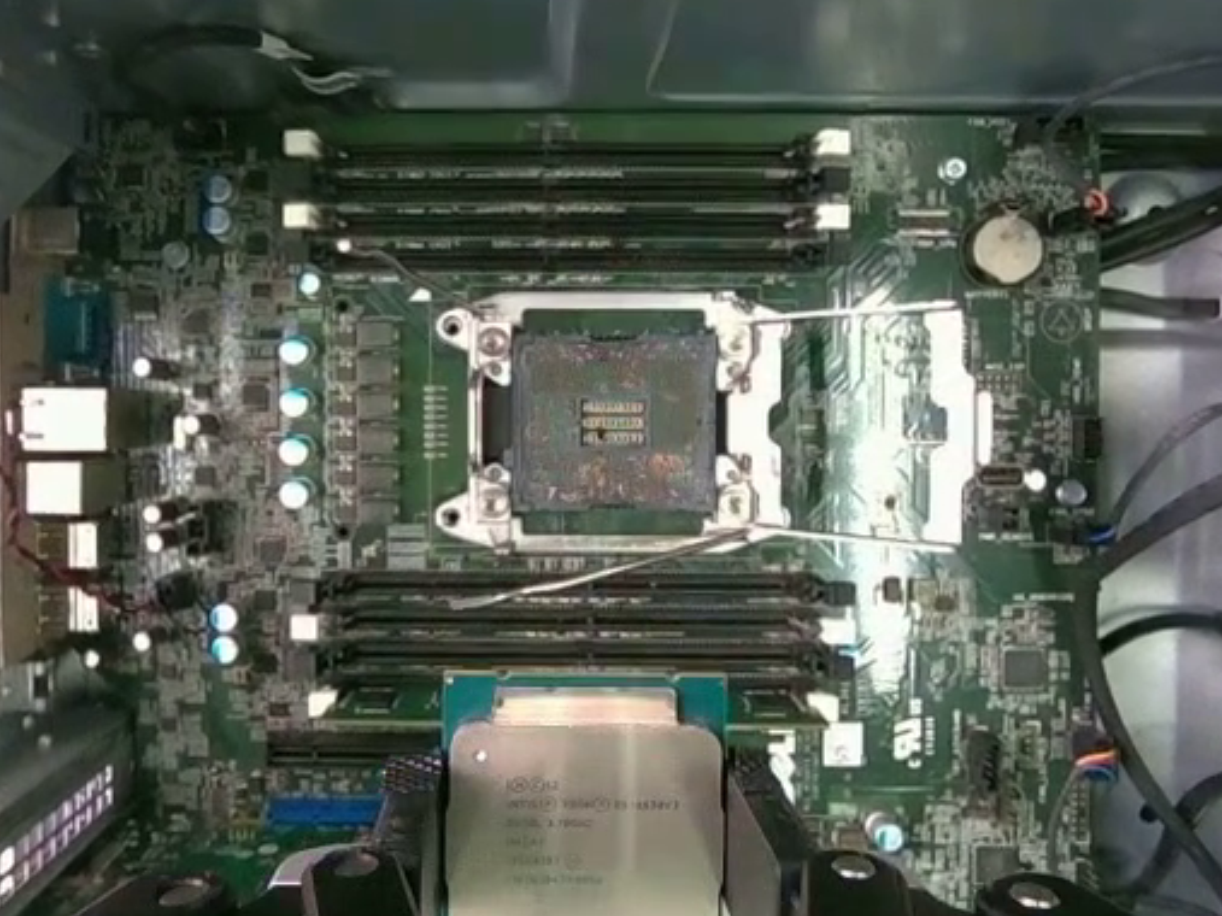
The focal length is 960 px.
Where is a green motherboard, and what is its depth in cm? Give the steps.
Location: (442, 336)
Opposite edges: (136, 500), (1090, 511)
Size in pixels = sqrt((1090 - 136)^2 + (511 - 500)^2) = 954 px
Actual size: about 28.0 cm
Distance from the camera = focal length * actual size / size in pixels = 960 * 28.0 / 954 = 28.2 cm
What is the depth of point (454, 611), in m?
0.279
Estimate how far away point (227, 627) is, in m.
0.272
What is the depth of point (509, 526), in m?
0.279
